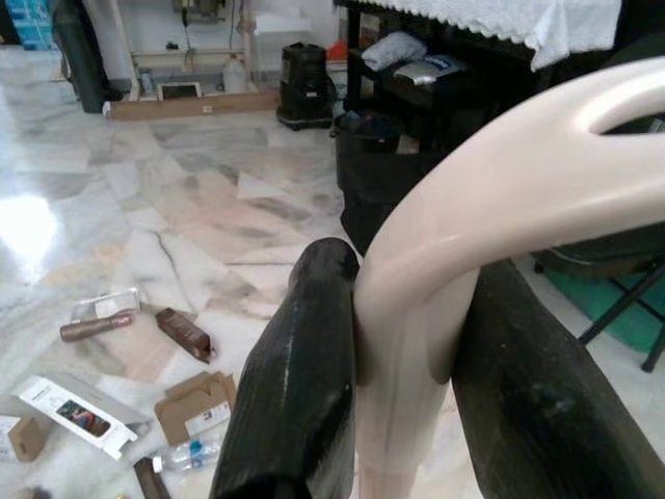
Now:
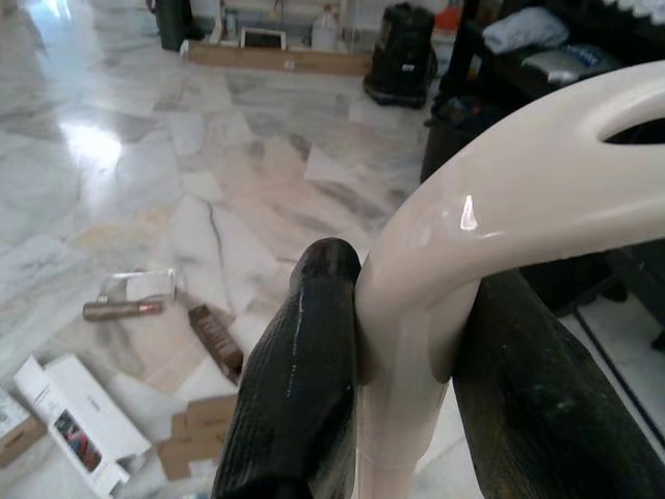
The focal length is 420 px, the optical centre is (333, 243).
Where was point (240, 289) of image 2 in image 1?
[198, 293]
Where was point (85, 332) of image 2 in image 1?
[65, 350]
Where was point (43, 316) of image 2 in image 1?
[22, 346]
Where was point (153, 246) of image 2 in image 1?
[112, 274]
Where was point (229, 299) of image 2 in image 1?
[189, 302]
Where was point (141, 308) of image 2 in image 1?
[113, 321]
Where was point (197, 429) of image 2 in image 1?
[182, 394]
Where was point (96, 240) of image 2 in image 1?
[58, 279]
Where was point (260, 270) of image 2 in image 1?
[212, 275]
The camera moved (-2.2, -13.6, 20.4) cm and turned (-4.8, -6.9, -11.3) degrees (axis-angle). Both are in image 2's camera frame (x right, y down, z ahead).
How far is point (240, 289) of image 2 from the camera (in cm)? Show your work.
In image 1: (198, 293)
Lens distortion: small
With the camera's turn undone = (198, 293) rotated by (4.8, 6.9, 11.3) degrees = (249, 235)
Parallax in y = 235 - 289 = -54 px
Pixels from centre = 235 - 243 = -8 px
Depth = (focal length × move down - pixels from centre × move ahead) / parallax = (420 × (-13.6) - (-8) × 20.4) / (-54) = (-5712 - (-163.2)) / (-54) = -5548.8 / (-54) = 102.8 cm
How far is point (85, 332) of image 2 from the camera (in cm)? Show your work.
In image 1: (65, 350)
Lens distortion: small
With the camera's turn undone = (65, 350) rotated by (4.8, 6.9, 11.3) degrees = (123, 262)
Parallax in y = 262 - 332 = -70 px
Pixels from centre = 262 - 243 = 19 px
Depth = (focal length × move down - pixels from centre × move ahead) / parallax = (420 × (-13.6) - 19 × 20.4) / (-70) = (-5712 - 387.6) / (-70) = -6099.6 / (-70) = 87.1 cm
